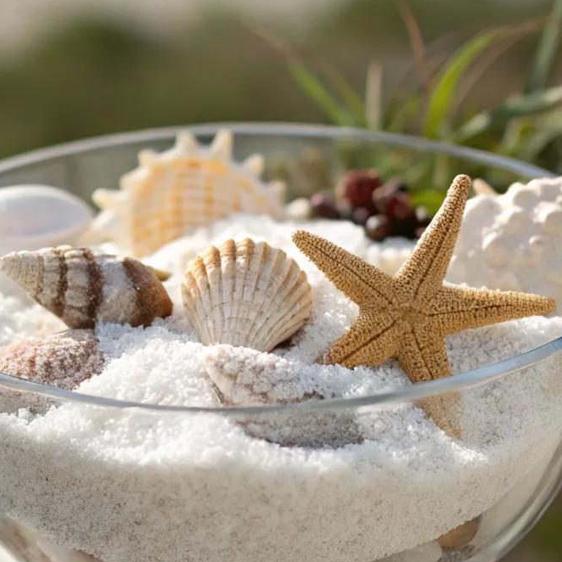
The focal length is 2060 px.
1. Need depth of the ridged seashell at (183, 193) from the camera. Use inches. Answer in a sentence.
It's 32.4 inches away.
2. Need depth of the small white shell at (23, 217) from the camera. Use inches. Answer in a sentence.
It's 31.7 inches away.
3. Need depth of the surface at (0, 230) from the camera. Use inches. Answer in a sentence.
It's 31.6 inches away.
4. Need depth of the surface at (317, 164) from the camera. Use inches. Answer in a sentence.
It's 35.1 inches away.
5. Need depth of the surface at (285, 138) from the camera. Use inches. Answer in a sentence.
It's 34.9 inches away.
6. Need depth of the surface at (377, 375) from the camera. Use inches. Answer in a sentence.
It's 27.0 inches away.
